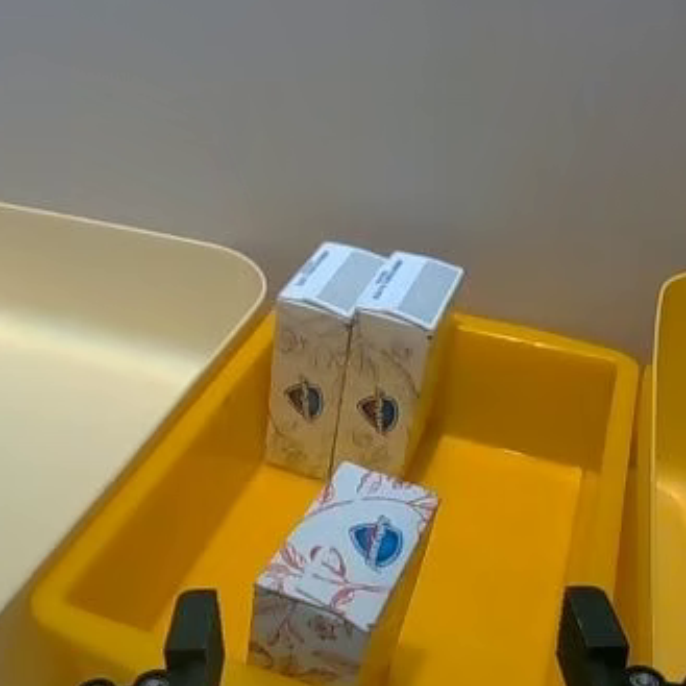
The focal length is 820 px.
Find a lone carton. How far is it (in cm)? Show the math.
Pixel: (345, 578)
Endpoints: (287, 675), (383, 473)
Apparent span = sqrt((383 - 287)^2 + (675 - 473)^2) = 224 px
True span ≈ 6.9 cm
Depth = focal length * true span / apparent span = 820 * 6.9 / 224 = 25.3 cm
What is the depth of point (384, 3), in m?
0.347
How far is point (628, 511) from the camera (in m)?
0.291
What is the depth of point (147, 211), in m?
0.448
